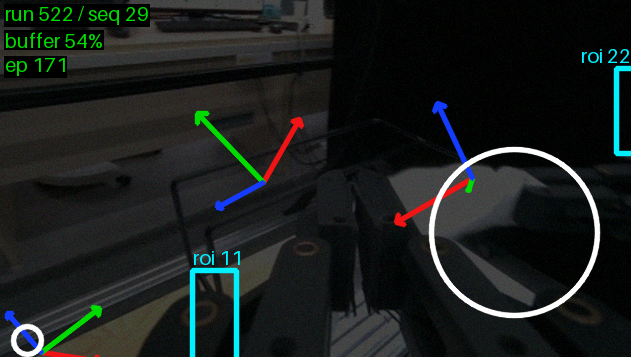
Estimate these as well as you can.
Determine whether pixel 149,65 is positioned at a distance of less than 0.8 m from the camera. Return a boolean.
False
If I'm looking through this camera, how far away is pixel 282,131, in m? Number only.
1.68
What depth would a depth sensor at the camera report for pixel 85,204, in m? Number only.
1.50
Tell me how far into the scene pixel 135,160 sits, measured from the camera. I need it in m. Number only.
1.84
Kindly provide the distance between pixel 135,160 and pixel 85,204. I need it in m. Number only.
0.41
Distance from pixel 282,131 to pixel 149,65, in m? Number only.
0.70
